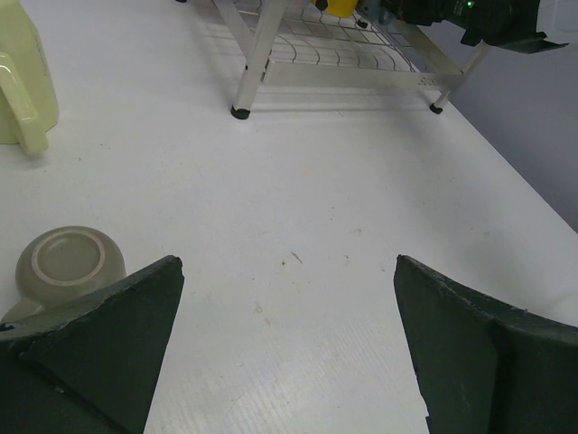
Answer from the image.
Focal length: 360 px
Estimate how far from the lens the point at column 464, row 218 is. about 48 cm
the point at column 65, row 346 or the point at column 436, row 225 nearer to camera the point at column 65, row 346
How much distance separates the camera from the point at column 162, row 190? about 33 cm
What is the distance between the camera and the point at column 412, row 88? about 53 cm
